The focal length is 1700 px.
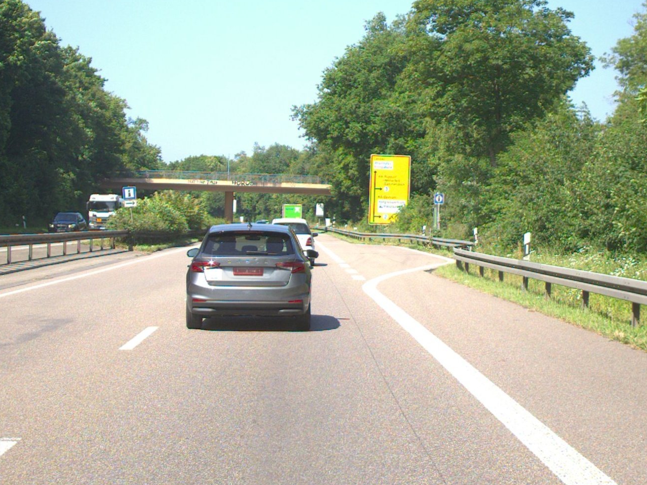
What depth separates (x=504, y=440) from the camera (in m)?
12.1

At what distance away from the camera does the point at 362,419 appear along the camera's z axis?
13.2m

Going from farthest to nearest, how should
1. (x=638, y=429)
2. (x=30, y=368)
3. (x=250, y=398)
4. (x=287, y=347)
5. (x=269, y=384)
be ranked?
1. (x=287, y=347)
2. (x=30, y=368)
3. (x=269, y=384)
4. (x=250, y=398)
5. (x=638, y=429)

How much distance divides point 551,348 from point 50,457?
10504 millimetres

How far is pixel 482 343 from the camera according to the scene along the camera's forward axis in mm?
21281

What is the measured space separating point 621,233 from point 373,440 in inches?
882

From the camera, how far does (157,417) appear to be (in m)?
13.1

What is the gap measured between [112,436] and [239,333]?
426 inches

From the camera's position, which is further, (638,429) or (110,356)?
(110,356)

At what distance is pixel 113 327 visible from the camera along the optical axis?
2336 cm

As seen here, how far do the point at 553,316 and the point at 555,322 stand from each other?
152cm

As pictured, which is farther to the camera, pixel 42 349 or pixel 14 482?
pixel 42 349

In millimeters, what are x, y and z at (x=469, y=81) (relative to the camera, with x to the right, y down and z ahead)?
(6093, -6687, 70848)

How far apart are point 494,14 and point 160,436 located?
57.3 metres

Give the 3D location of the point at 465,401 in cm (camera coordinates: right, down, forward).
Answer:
(122, 136, 1459)

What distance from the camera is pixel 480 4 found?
68.3m

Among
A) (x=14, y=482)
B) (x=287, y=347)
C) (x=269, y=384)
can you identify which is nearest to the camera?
(x=14, y=482)

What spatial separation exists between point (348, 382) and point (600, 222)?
20292mm

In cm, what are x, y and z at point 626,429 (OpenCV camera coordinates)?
(226, 139, 1273)

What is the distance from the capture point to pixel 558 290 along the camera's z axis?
34351mm

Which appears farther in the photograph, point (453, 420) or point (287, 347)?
point (287, 347)

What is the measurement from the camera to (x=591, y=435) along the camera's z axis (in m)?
12.4

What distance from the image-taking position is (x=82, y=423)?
12725 millimetres
